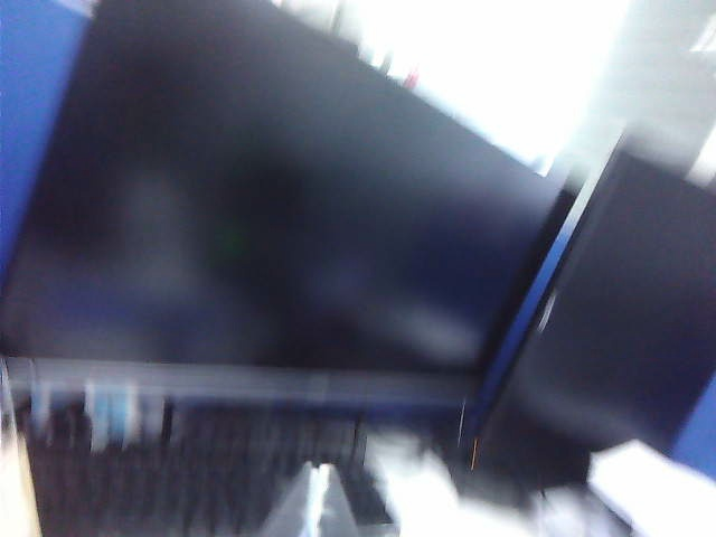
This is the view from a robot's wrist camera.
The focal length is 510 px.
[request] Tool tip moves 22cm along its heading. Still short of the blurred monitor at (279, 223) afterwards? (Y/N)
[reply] Y
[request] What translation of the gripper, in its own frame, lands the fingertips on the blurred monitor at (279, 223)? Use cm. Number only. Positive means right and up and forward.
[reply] -7.5, -10.7, 35.8
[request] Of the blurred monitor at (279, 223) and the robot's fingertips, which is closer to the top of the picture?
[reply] the blurred monitor at (279, 223)
